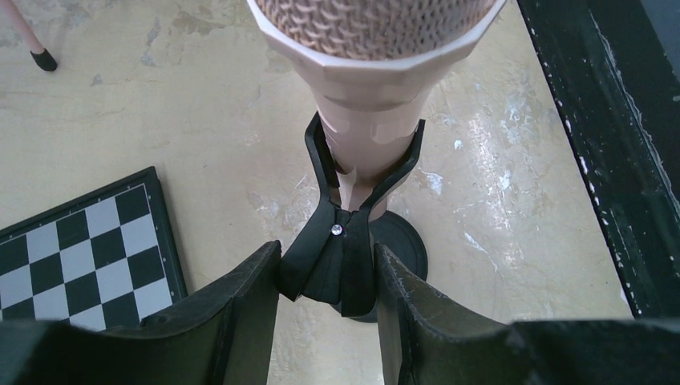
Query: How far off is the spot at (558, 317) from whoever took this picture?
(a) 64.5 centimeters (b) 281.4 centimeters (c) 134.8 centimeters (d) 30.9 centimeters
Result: d
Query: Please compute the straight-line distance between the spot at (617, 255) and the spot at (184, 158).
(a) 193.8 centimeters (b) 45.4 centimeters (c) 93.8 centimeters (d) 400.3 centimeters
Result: b
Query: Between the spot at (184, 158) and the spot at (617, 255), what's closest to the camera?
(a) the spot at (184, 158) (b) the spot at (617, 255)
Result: b
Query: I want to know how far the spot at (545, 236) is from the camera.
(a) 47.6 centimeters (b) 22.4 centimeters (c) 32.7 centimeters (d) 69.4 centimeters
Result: c
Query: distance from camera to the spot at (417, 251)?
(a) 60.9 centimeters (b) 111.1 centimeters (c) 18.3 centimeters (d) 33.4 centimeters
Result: d
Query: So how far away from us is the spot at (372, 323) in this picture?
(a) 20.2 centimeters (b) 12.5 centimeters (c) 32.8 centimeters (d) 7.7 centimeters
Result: c
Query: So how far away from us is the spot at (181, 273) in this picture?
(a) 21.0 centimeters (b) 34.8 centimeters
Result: b
